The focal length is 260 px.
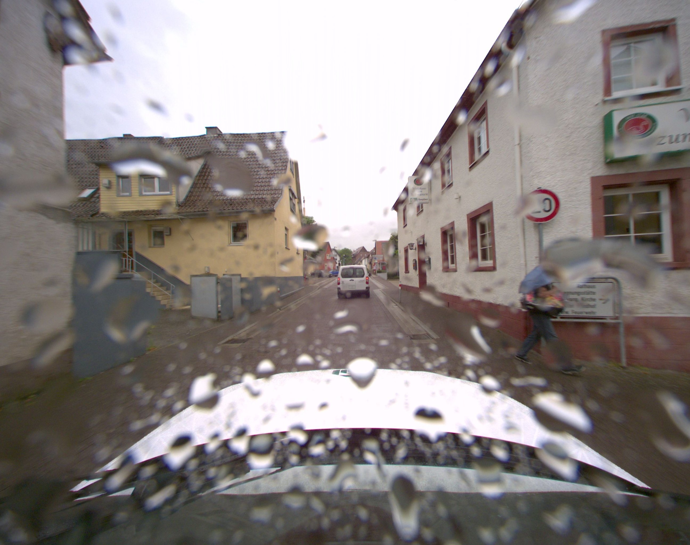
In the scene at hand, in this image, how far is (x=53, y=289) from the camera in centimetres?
349

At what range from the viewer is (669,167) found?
4.26m

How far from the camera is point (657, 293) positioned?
426cm

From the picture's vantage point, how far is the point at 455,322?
685cm

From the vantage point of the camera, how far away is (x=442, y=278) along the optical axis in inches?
375

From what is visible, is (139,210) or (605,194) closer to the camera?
(605,194)

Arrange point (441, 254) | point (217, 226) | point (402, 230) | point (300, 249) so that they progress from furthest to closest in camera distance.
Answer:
point (300, 249), point (402, 230), point (217, 226), point (441, 254)

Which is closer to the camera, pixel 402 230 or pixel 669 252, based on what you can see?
pixel 669 252

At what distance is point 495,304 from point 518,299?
6.50 feet

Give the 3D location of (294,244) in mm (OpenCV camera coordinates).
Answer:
(-3720, -1766, 17418)

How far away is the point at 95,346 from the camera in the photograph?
3.96 metres

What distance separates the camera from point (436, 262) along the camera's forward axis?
1013 centimetres

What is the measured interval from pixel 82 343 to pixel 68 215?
1.84 metres

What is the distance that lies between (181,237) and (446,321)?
41.2 feet

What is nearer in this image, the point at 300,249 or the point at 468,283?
the point at 468,283

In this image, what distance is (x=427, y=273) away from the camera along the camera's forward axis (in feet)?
37.4

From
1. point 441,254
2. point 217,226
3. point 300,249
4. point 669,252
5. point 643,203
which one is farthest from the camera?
point 300,249

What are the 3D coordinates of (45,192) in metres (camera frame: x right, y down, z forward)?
(-4.04, -1.03, 3.42)

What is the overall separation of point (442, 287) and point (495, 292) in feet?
11.5

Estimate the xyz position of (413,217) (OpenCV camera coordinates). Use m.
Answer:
(3.40, -2.87, 13.92)

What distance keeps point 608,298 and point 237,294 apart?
10.2 m

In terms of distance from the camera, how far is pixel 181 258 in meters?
12.6

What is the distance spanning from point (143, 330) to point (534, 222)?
7.59 m
